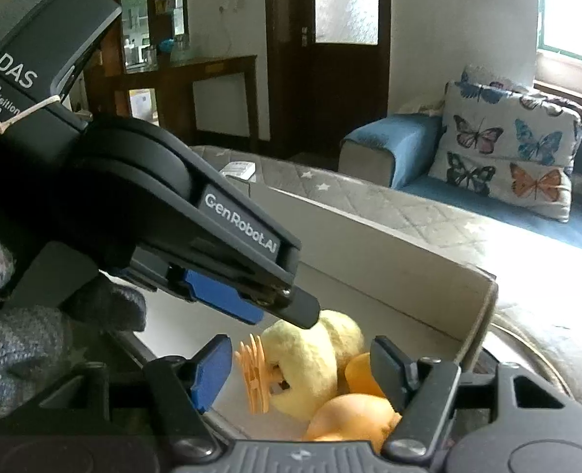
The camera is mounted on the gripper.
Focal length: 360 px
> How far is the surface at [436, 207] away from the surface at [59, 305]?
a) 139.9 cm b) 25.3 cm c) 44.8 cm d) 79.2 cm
c)
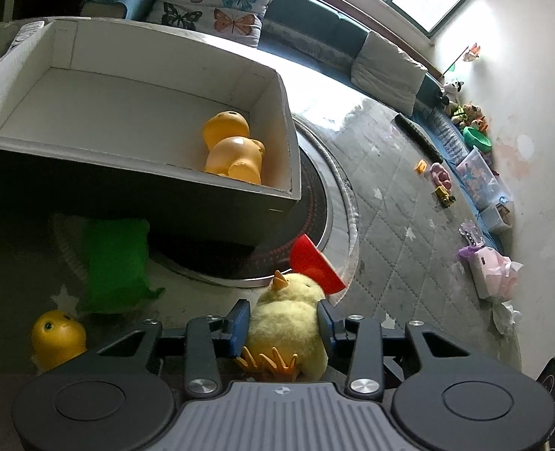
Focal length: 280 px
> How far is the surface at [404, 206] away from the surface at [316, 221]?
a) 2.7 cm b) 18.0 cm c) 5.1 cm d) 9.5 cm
b)
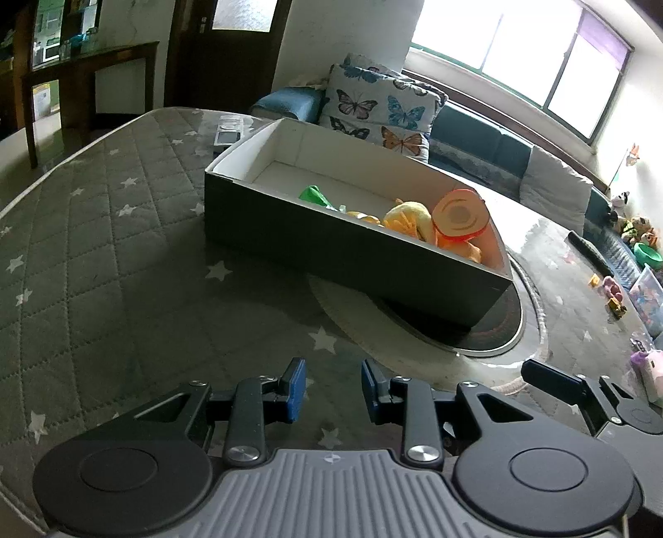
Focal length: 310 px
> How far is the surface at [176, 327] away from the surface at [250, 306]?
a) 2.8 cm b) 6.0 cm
b)
